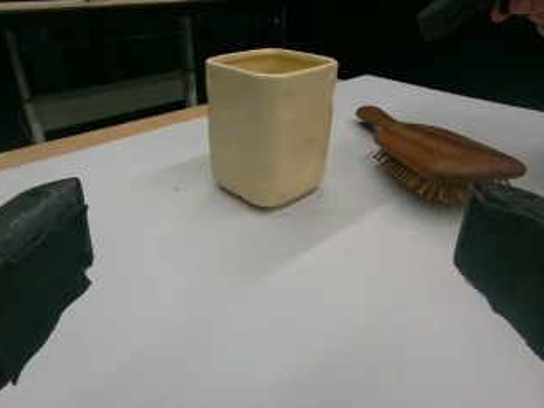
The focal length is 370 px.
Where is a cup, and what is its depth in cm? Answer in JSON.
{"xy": [269, 83], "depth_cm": 24.7}
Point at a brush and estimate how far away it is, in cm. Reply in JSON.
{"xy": [434, 159], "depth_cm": 28.8}
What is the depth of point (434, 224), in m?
0.293
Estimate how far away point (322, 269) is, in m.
0.248
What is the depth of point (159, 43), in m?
1.788
